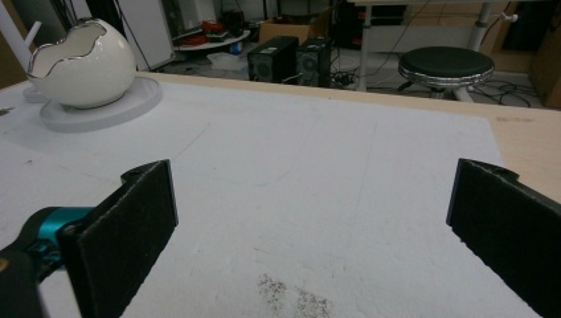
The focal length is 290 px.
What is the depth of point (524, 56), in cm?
198.8
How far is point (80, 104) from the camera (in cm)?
39.0
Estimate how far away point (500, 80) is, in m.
1.979
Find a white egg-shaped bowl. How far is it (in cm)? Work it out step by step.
Location: (82, 68)
Edges: (43, 93), (127, 44)
Apparent size = sqrt((127 - 43)^2 + (93 - 44)^2) = 97 px
Actual size: about 12.5 cm
Distance from the camera = focal length * actual size / apparent size = 290 * 12.5 / 97 = 37.4 cm
